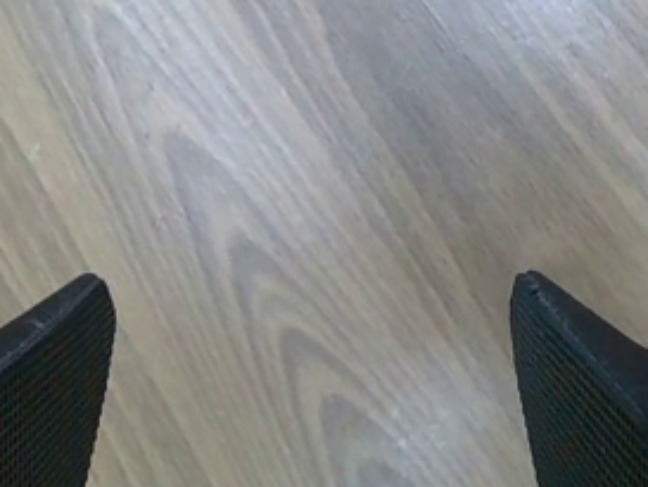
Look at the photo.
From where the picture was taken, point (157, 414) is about 11in away.
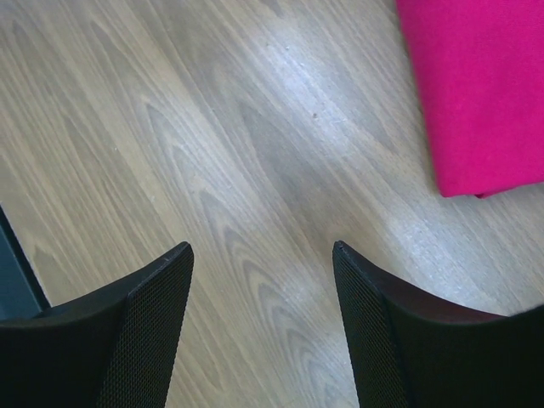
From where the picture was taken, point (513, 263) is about 8in away.
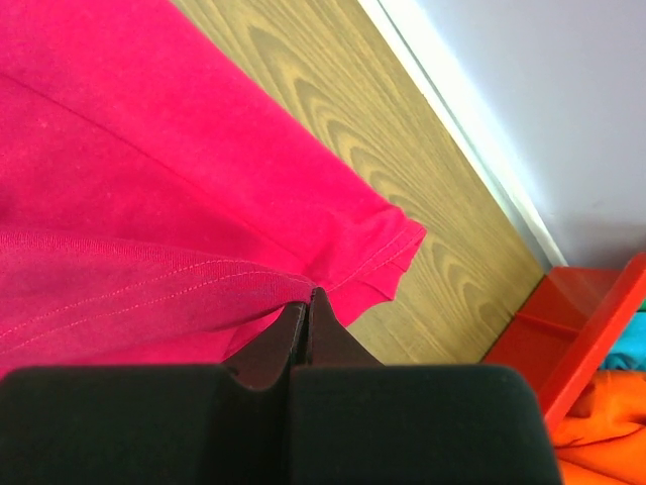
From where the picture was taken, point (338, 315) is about 10in away.
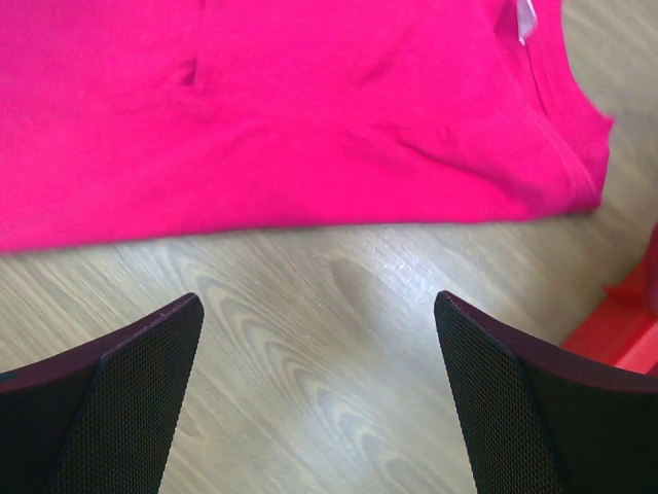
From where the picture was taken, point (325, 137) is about 10in away.
